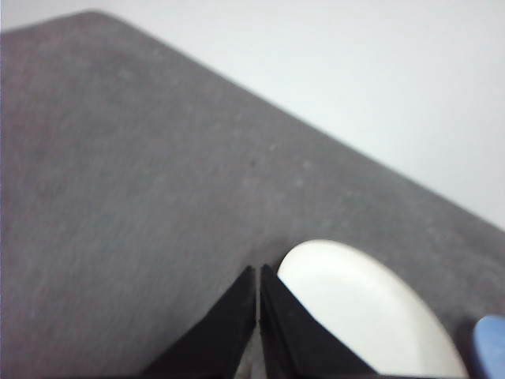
What would it take, sideways and vertically, for the arm to point at the blue plate at (490, 347)?
Options: left: 26.9cm, down: 24.8cm | right: 26.9cm, up: 24.8cm | right: 26.9cm, down: 24.8cm | left: 26.9cm, up: 24.8cm
-> right: 26.9cm, down: 24.8cm
tool tip to the white plate at (363, 316), in tool frame
Options: right: 10.3cm, down: 17.2cm, forward: 18.6cm | left: 10.3cm, down: 17.2cm, forward: 18.6cm | left: 10.3cm, up: 17.2cm, forward: 18.6cm | right: 10.3cm, up: 17.2cm, forward: 18.6cm
-> right: 10.3cm, down: 17.2cm, forward: 18.6cm
Forward distance along the gripper's pointing direction, fingertips to the blue plate at (490, 347)?
Options: 226.7cm | 48.1cm | 104.4cm | 22.2cm
-> 22.2cm
